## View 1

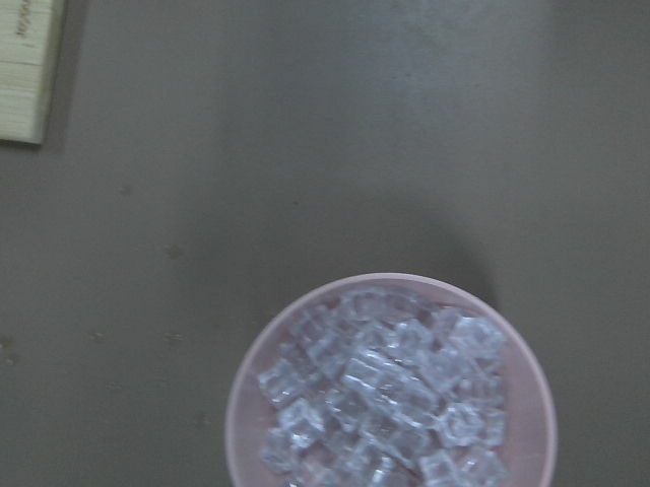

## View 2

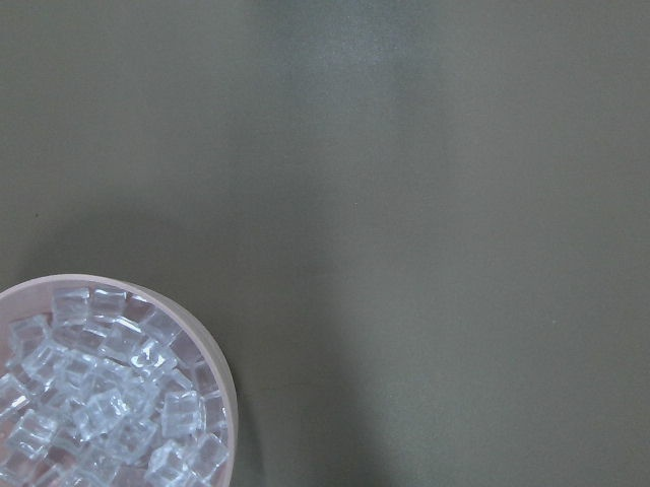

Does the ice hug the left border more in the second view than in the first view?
yes
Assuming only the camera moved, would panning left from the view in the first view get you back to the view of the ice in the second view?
no
